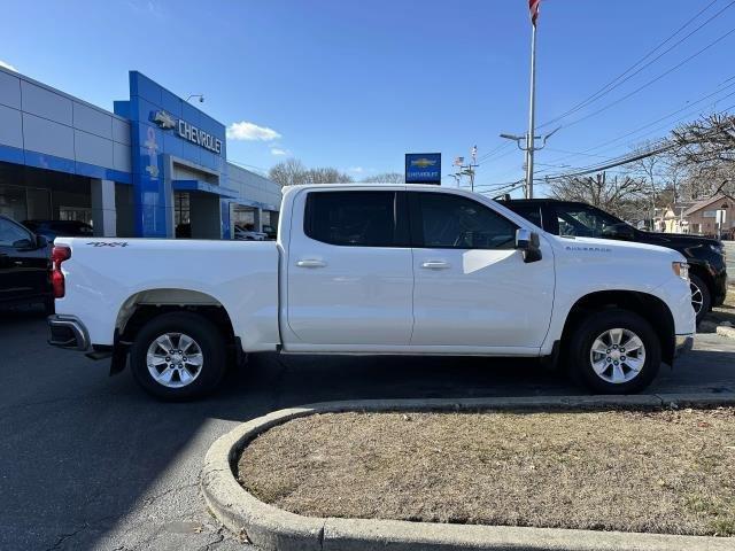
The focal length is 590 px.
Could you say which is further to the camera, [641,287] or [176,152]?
[176,152]

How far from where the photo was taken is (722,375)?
6.27 metres

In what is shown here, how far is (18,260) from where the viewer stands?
9617 millimetres

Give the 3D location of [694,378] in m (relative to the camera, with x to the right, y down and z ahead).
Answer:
(3.45, 1.08, 6.19)

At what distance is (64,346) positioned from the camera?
5.41 meters

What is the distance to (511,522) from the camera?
10.2 feet

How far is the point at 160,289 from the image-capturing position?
536 centimetres

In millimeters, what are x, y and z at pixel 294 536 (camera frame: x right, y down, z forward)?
(-371, 1329, 2984)

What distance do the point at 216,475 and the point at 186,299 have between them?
223 cm

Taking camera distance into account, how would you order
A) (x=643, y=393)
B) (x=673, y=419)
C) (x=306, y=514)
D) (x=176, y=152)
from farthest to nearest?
1. (x=176, y=152)
2. (x=643, y=393)
3. (x=673, y=419)
4. (x=306, y=514)

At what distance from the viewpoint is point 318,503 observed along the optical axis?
3.29m

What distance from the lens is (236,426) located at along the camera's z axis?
4.85m

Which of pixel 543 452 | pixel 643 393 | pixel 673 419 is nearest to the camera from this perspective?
pixel 543 452

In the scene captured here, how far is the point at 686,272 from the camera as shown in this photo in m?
5.52

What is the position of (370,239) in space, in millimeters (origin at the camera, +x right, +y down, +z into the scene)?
(26, -332, 5387)

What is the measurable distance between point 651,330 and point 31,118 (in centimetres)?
1957

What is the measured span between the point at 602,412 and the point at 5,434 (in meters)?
4.82

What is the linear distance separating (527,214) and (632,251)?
3.91m

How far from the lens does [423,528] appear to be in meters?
3.00

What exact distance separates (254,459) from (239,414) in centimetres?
129

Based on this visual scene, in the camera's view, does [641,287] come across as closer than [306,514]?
No

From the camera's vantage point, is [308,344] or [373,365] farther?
[373,365]

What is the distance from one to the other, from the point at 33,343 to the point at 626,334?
25.5 feet
